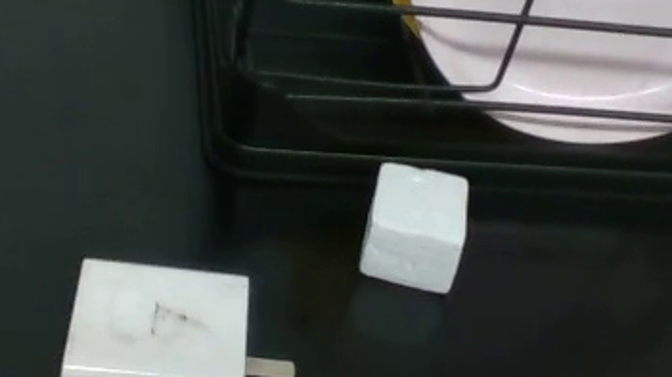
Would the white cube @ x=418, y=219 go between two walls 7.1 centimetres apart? Yep
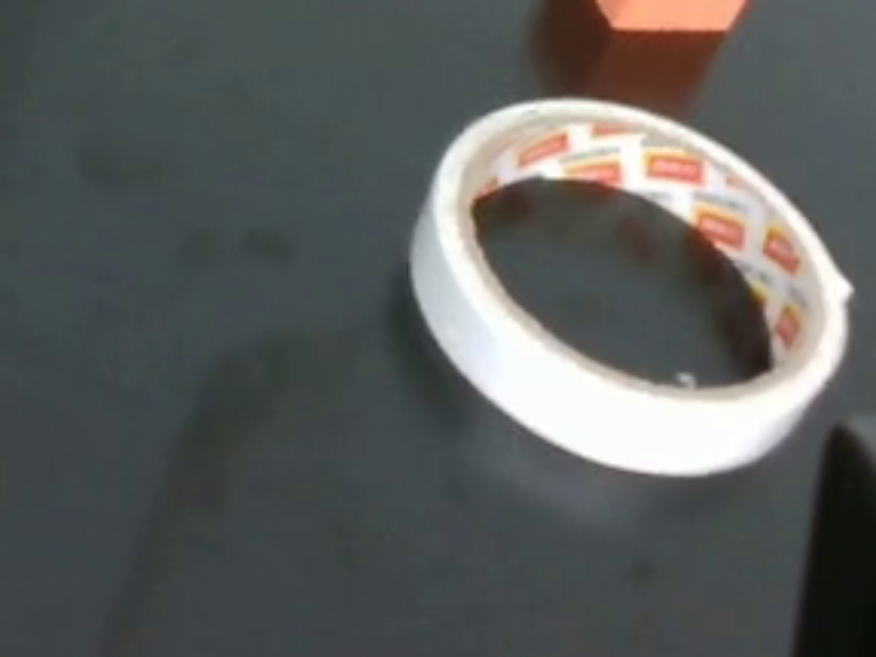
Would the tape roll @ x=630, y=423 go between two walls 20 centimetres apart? Yep
